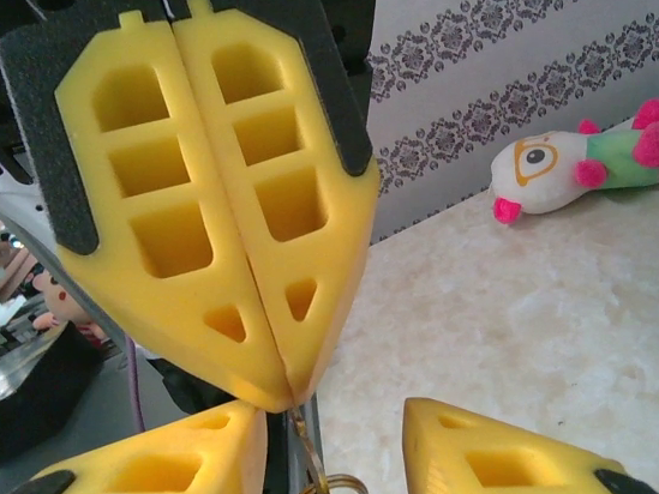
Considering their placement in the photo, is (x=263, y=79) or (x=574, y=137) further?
(x=574, y=137)

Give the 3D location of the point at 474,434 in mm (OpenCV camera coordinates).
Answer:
(23, 30, 74)

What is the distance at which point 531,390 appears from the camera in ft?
1.264

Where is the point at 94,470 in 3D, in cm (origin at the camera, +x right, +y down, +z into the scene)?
(-3.2, 3.1, 6.4)

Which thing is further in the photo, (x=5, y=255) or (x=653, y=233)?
(x=5, y=255)

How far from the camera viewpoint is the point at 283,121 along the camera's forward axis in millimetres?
79

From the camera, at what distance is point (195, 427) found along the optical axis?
0.077 m

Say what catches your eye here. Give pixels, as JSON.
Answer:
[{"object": "key", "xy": [307, 443]}]

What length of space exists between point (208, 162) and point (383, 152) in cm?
65.4

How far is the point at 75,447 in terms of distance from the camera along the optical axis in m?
0.619

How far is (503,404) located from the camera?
0.386 m

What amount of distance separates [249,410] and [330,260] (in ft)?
0.104

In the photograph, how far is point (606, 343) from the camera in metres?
0.387

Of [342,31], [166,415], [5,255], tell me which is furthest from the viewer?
[5,255]

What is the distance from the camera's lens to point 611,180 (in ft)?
1.658

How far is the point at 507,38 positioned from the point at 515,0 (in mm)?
48

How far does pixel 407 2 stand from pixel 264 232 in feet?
2.110

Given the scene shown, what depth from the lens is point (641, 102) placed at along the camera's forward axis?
2.335 ft
